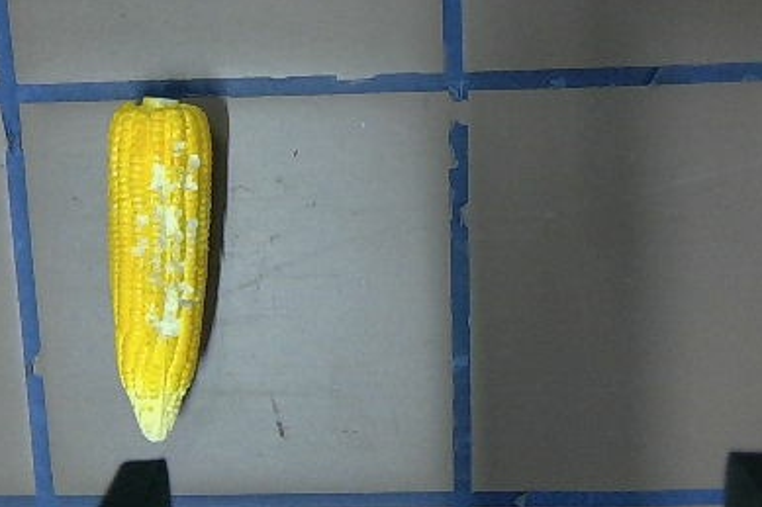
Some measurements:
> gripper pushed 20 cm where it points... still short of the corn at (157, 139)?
yes
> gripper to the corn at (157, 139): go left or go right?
left
